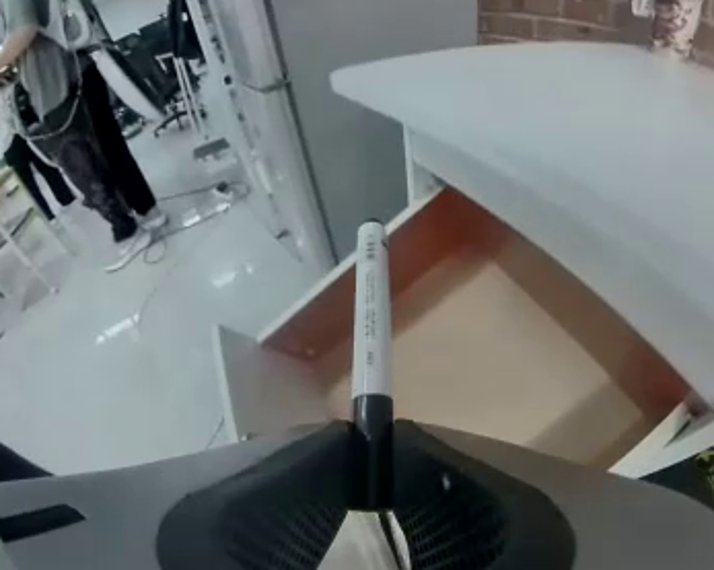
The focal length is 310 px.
Pixel (612, 126) — depth in mm?
=> 116mm
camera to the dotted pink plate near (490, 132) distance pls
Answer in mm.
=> not in view
Where in the image do you see a white pen, and how far from the camera (in mm)?
=> (369, 315), 130mm
Where in the image can you see the open drawer?
=> (523, 344)
